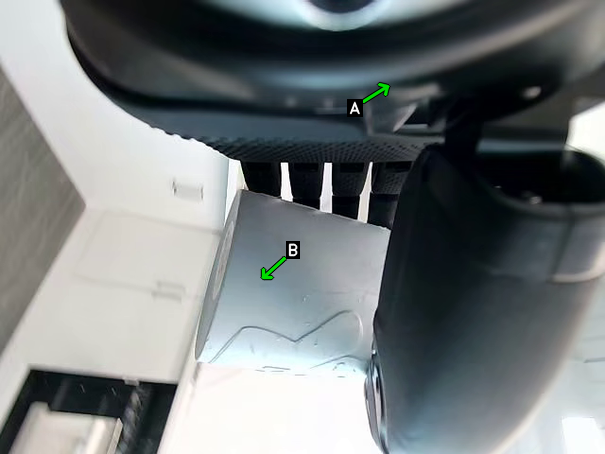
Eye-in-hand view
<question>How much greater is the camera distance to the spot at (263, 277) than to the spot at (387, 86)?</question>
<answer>4.5 cm more distance.</answer>
